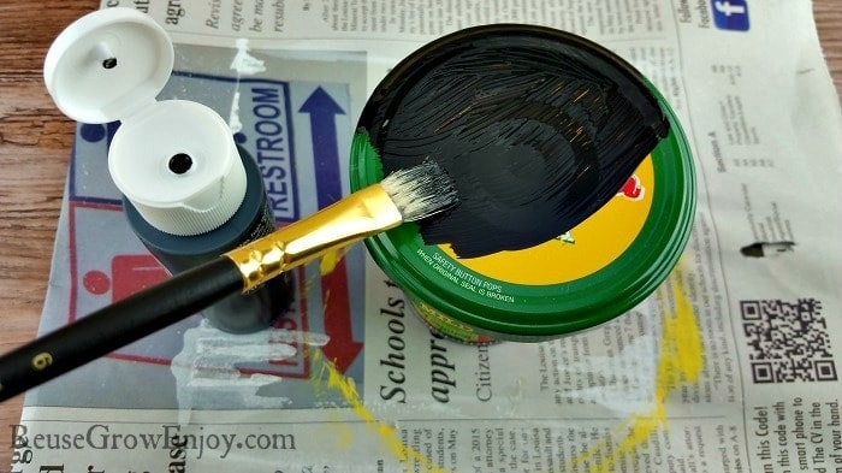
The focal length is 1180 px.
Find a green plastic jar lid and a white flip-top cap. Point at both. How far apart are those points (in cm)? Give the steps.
Green plastic jar lid: pixel (555, 264), depth ≈ 28.5 cm
White flip-top cap: pixel (150, 130), depth ≈ 26.5 cm
Gap across the image ≈ 9.8 cm
Depth gap = 28.5 - 26.5 = 2.0 cm
Total distance = √(gap across the image² + depth gap²) = √(9.8² + 2.0²) = 10.0 cm
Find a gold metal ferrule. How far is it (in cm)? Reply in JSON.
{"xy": [316, 235], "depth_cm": 26.7}
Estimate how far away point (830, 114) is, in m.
0.351
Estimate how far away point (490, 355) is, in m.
0.328
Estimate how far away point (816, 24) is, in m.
0.360
